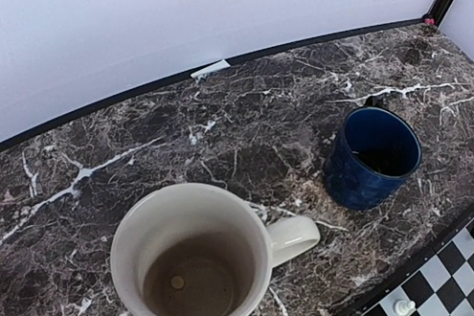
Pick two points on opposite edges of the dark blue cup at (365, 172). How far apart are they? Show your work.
Physical size ≈ 11.5 cm
Endpoints: (348, 208), (395, 115)
Size in the image = sqrt((395 - 348)^2 + (208 - 115)^2) = 104 px
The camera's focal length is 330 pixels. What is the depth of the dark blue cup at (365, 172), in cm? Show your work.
Distance from the camera = focal length * physical size / size in the image = 330 * 11.5 / 104 = 36.5 cm
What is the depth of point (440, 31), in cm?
64.3
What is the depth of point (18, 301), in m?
0.247
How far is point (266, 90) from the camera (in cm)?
44.5
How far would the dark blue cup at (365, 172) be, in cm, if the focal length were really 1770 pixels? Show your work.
Distance from the camera = focal length * physical size / size in the image = 1770 * 11.5 / 104 = 195.7 cm
